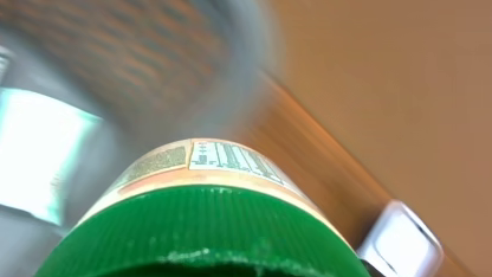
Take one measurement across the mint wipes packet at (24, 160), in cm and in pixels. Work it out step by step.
True span ~ 12.2 cm
Edge pixels: (8, 206), (48, 97)
Span in pixels = sqrt((48 - 8)**2 + (206 - 97)**2) = 116 px
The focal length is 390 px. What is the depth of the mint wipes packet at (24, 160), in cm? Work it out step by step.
Distance from the camera = focal length * true span / span in pixels = 390 * 12.2 / 116 = 41.0 cm
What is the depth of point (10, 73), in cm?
41.0
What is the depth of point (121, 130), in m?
0.427
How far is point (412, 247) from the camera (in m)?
0.574
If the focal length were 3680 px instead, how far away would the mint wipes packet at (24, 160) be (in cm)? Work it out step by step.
Distance from the camera = focal length * true span / span in pixels = 3680 * 12.2 / 116 = 387.0 cm
